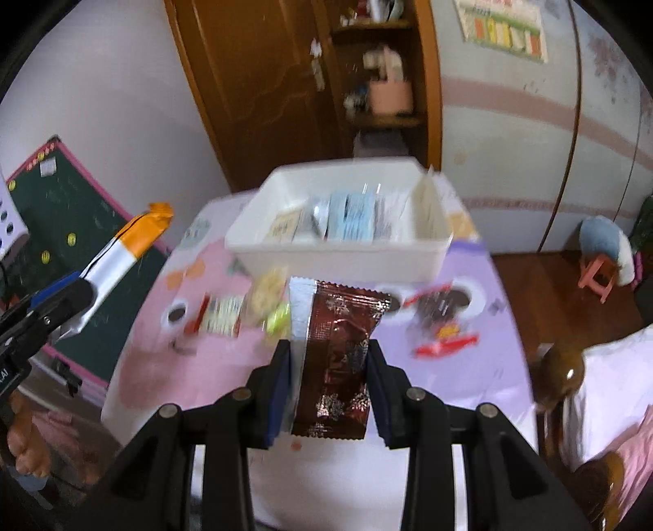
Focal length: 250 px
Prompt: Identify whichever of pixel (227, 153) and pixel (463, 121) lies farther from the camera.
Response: pixel (227, 153)

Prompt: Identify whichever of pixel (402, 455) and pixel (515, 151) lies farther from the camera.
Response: pixel (515, 151)

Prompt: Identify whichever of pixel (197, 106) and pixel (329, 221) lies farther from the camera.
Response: pixel (197, 106)

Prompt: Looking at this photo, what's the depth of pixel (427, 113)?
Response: 0.687 m

